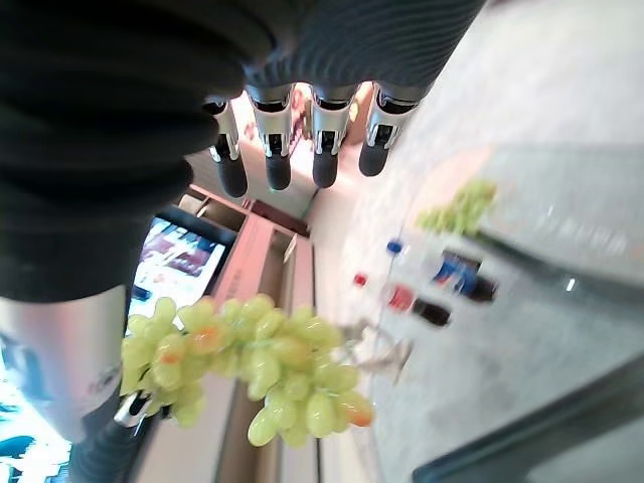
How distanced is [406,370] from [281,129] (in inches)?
26.42

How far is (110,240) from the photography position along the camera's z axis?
54mm

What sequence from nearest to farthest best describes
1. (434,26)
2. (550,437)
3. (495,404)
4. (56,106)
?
(56,106)
(434,26)
(550,437)
(495,404)

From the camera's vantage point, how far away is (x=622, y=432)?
35.9 cm

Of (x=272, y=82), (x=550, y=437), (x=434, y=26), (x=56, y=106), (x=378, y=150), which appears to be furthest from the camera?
(x=550, y=437)

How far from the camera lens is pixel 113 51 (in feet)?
0.14

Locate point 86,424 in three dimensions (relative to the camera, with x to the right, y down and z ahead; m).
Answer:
(-0.064, 0.048, 0.093)

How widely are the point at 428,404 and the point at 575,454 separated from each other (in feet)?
0.93

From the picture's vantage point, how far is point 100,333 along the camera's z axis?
0.06 m

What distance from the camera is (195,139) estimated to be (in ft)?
0.20

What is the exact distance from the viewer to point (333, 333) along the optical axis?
247 millimetres

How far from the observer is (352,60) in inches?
3.19

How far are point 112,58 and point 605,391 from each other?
55.4 cm

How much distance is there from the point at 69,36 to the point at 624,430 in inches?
21.74

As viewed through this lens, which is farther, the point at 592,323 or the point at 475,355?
the point at 475,355

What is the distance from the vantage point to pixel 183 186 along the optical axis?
0.06m

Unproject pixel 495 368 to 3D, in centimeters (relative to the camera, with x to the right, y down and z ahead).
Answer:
(32.8, 19.2, 55.6)

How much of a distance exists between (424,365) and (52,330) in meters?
0.74

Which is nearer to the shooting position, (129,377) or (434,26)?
(434,26)

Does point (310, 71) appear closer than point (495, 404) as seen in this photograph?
Yes

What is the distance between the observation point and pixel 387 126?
0.496 ft

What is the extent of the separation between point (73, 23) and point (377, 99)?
11.0 cm

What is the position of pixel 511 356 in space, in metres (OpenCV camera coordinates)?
(0.346, 0.166, 0.541)
